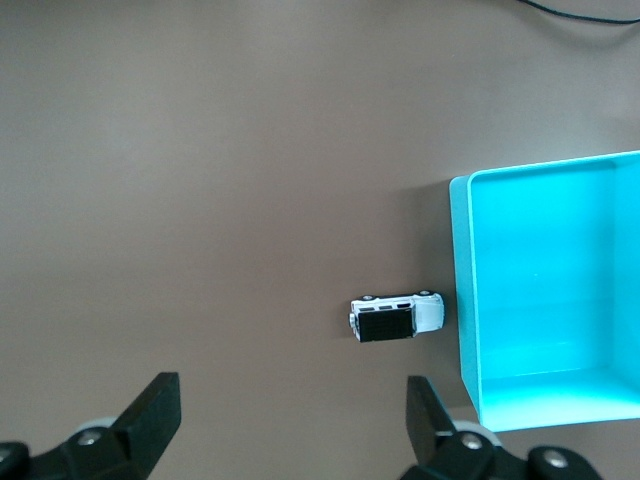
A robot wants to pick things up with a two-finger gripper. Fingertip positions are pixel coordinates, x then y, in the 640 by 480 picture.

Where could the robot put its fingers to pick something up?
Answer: [[389, 286], [396, 341]]

